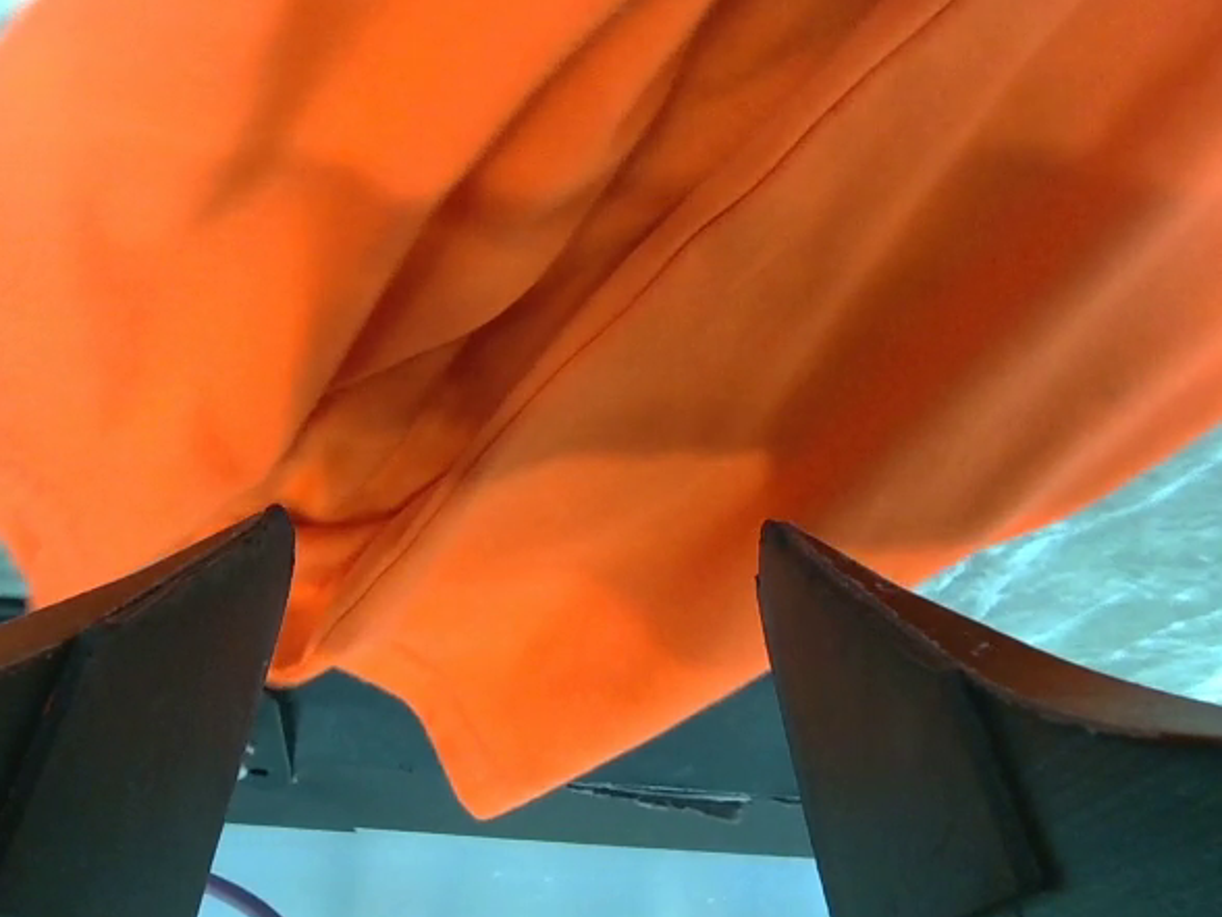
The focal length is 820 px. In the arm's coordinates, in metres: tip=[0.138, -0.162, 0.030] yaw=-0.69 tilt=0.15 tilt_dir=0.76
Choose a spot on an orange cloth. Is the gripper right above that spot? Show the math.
Orange cloth: at (553, 260)
Spot straight below the gripper: (522, 498)
Gap right in the picture: about 0.006 m
Gap up in the picture: about 0.044 m
Picture right, in the arm's axes = (cos(yaw), sin(yaw)) = (cos(-0.69), sin(-0.69)) = (0.771, -0.637)
Picture up, in the arm's axes = (-sin(yaw), cos(yaw)) = (0.637, 0.771)
Move = gap right * picture right + gap up * picture up = 0.006 * (0.771, -0.637) + 0.044 * (0.637, 0.771) = (0.033, 0.030) m
Goal = tip + move = (0.138, -0.162) + (0.033, 0.030) = (0.171, -0.132) m
Distance to move = sqrt(0.033^2 + 0.030^2) = 0.045 m
Lined up (within 0.02 m)? 0.045 >= 0.02, so no
